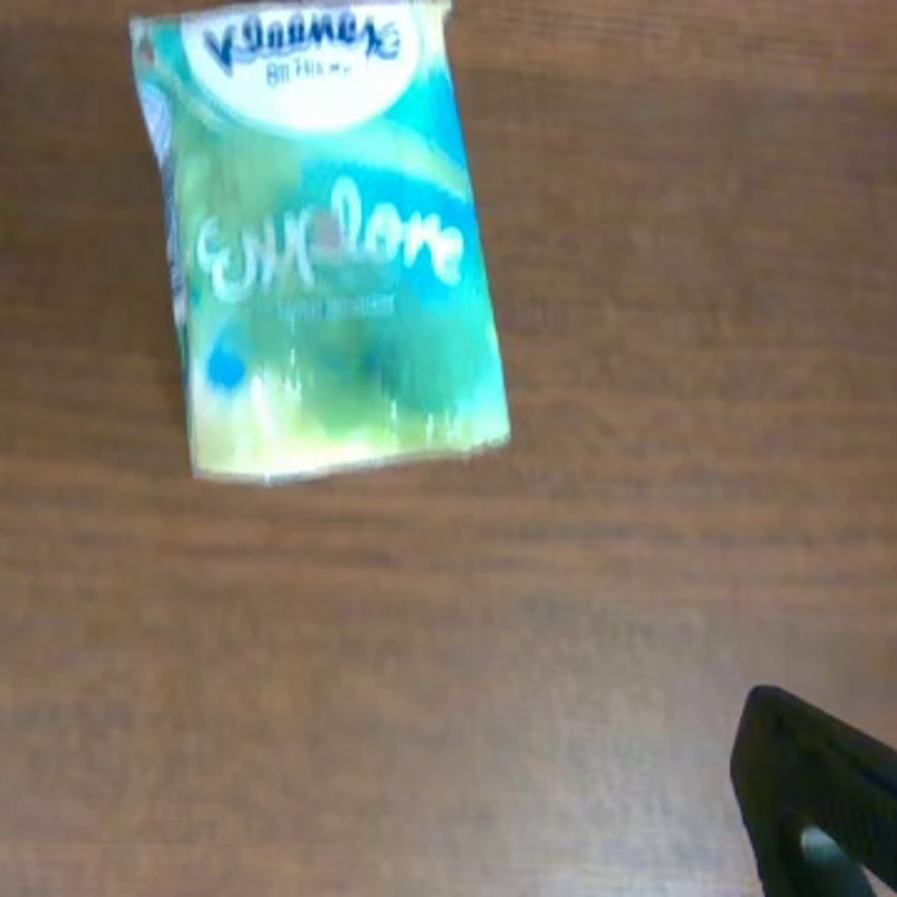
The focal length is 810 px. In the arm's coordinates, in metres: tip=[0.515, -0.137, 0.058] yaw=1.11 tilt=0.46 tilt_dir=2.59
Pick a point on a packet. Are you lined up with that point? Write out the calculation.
Packet: at (295, 90)
Spot straight below the gripper: (323, 624)
Offset right in the picture ≈ -0.006 m
Offset up in the picture ≈ 0.089 m
Picture right, in the arm's axes = (cos(yaw), sin(yaw)) = (cos(1.11), sin(1.11)) = (0.445, 0.896)
Picture up, in the arm's axes = (-sin(yaw), cos(yaw)) = (-0.896, 0.445)
Move = offset right × picture right + offset up × picture up = -0.006 × (0.445, 0.896) + 0.089 × (-0.896, 0.445) = (-0.082, 0.034) m
New position = tip + move = (0.515, -0.137) + (-0.082, 0.034) = (0.433, -0.103) m
Length of the move = √((-0.082)² + 0.034²) = 0.089 m
Lined up (within 0.02 m)? 0.089 ≥ 0.02, so no
